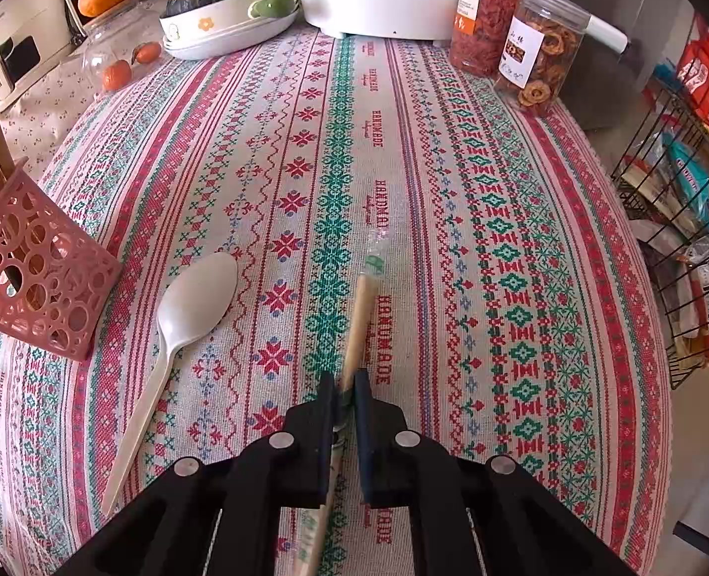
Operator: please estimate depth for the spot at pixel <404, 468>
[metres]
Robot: 0.070 metres.
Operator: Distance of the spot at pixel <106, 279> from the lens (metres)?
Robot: 0.137 metres.
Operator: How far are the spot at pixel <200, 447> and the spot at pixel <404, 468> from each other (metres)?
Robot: 0.095 metres.
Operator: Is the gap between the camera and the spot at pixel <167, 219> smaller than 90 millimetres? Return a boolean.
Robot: False
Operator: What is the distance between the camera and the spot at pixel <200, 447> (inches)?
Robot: 4.4 inches.
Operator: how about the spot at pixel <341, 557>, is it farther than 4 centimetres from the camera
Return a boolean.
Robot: True
